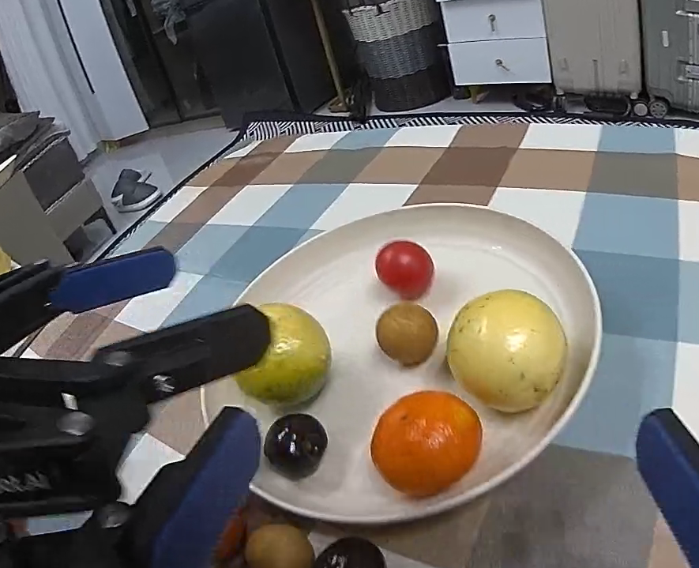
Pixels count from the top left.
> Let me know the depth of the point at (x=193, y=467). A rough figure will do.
9 cm.
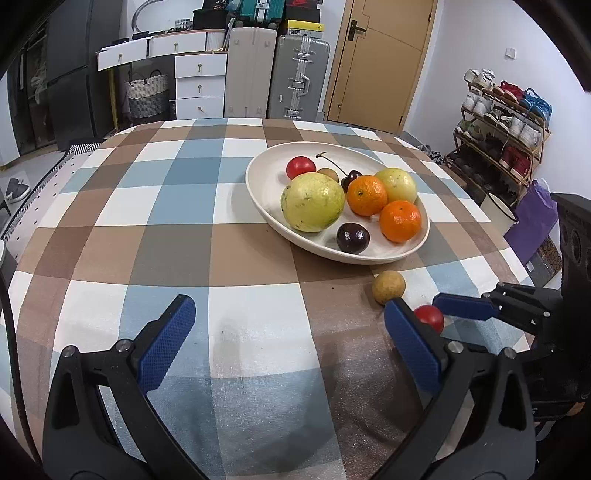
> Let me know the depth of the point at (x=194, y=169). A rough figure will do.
25 cm.
